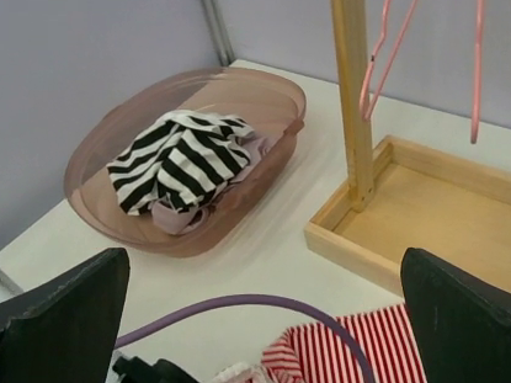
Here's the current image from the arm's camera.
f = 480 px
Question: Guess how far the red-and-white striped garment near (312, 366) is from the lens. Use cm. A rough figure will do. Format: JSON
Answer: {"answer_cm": 60}

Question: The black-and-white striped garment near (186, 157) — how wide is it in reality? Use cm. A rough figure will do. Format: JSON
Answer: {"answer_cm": 24}

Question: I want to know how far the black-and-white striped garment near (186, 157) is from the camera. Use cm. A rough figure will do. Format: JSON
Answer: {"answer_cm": 78}

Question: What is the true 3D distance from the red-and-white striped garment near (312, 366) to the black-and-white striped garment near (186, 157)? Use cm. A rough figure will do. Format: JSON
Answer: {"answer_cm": 38}

